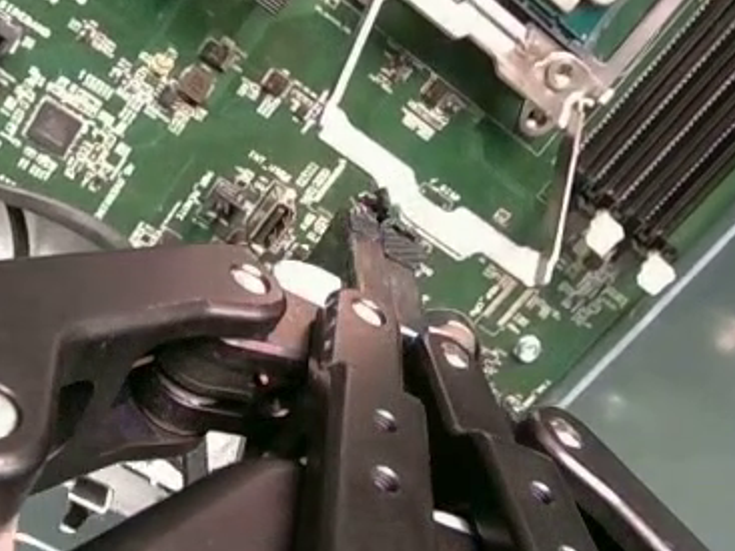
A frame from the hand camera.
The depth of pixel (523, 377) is 24.8 cm.
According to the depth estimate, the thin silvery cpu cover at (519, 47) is 19.9 cm from the camera.
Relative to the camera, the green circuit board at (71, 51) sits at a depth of 19.0 cm.
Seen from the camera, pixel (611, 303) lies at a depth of 24.1 cm.
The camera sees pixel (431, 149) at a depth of 21.4 cm.
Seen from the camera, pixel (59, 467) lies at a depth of 9.4 cm.
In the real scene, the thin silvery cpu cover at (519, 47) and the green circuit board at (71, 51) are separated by 11.0 cm, point to point.
